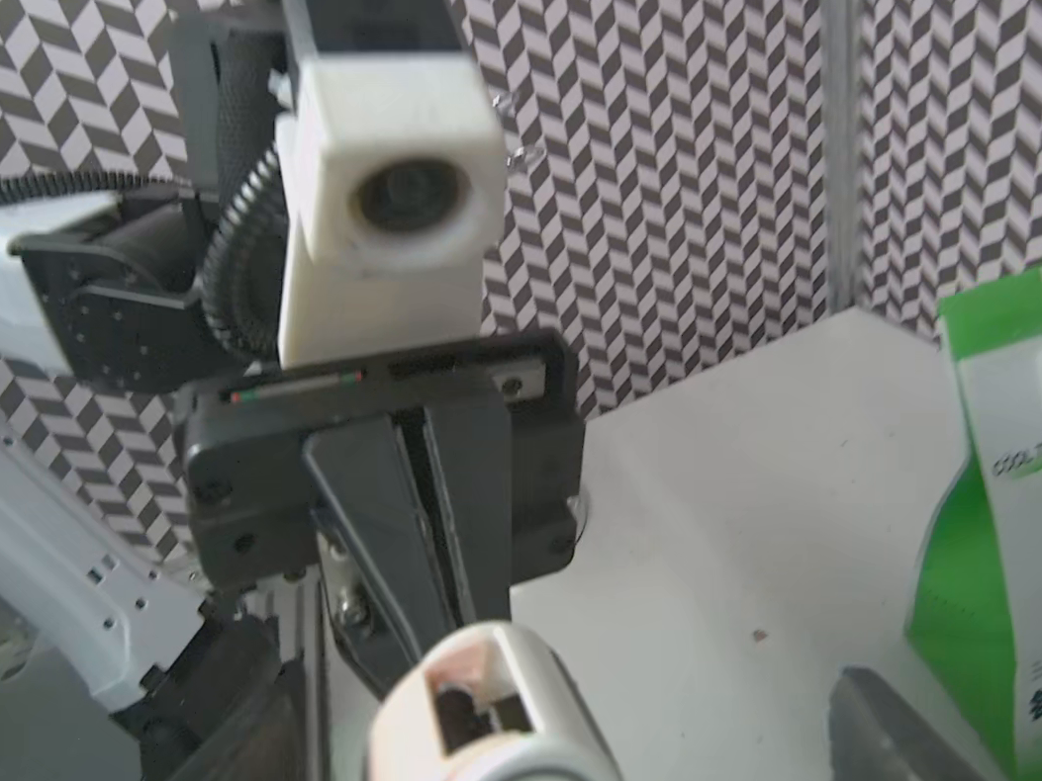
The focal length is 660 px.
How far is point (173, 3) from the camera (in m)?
0.53
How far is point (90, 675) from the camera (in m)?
0.38
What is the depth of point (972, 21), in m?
0.59
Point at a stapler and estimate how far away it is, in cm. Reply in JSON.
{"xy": [500, 770], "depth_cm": 7.4}
